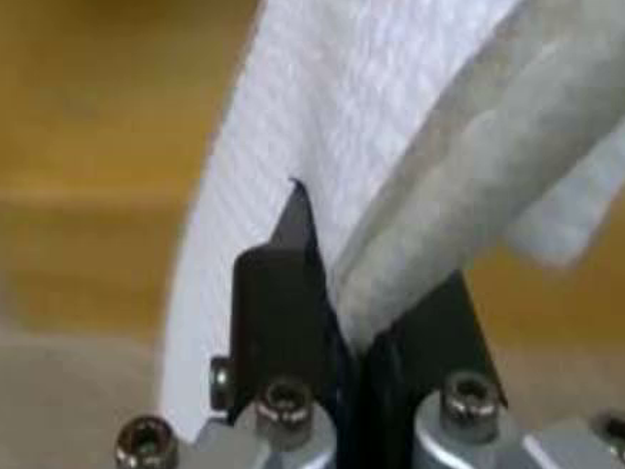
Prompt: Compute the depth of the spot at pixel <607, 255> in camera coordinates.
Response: Around 38.6 cm.

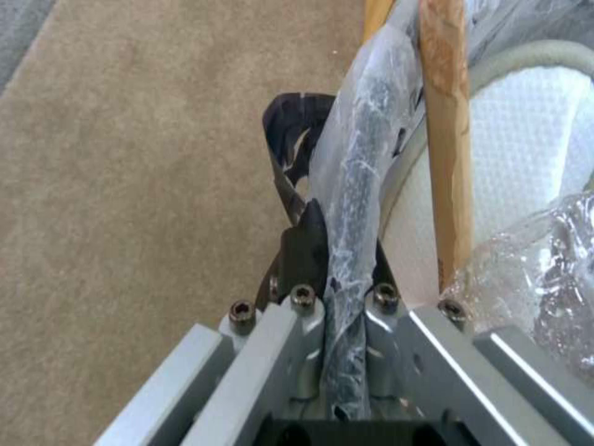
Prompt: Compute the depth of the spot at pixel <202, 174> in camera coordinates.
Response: Around 48.1 cm.

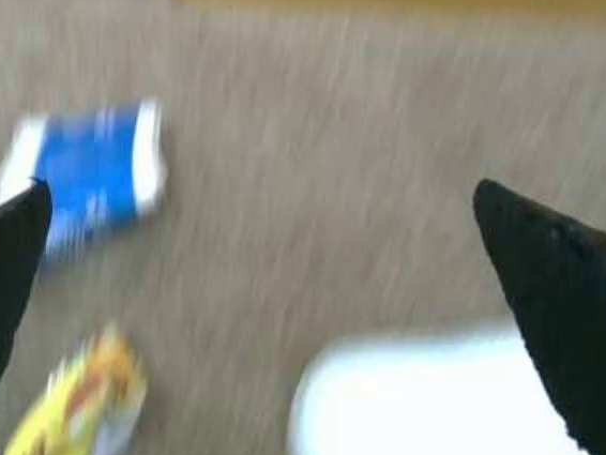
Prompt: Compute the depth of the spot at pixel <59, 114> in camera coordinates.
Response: Around 43.1 cm.

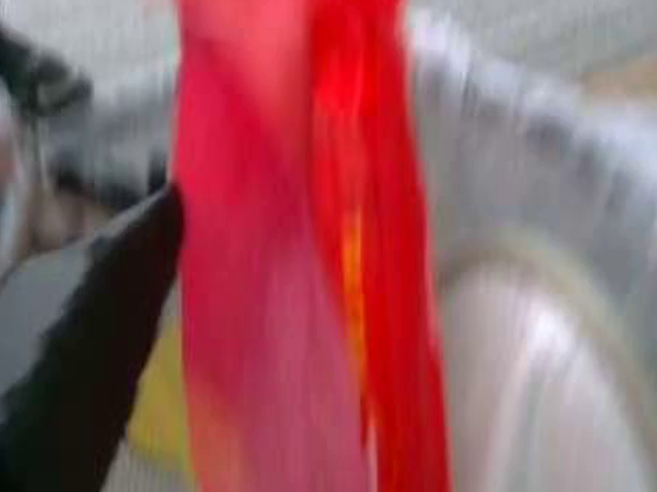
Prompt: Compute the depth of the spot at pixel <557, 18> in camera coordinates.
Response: Around 106.9 cm.

